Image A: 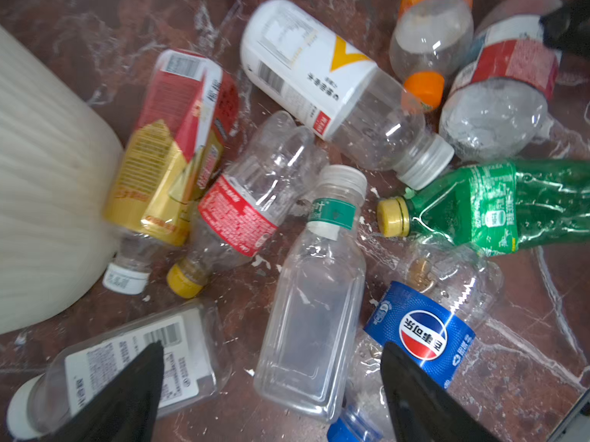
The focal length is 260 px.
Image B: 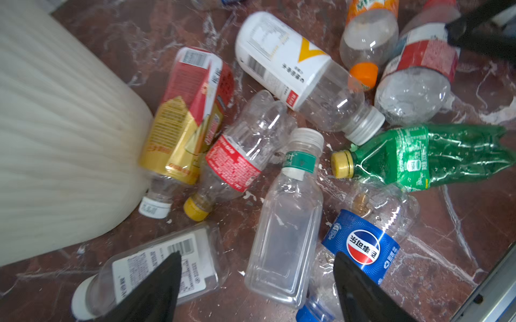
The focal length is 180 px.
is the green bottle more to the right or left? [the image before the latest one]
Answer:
right
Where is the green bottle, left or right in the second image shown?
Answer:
right
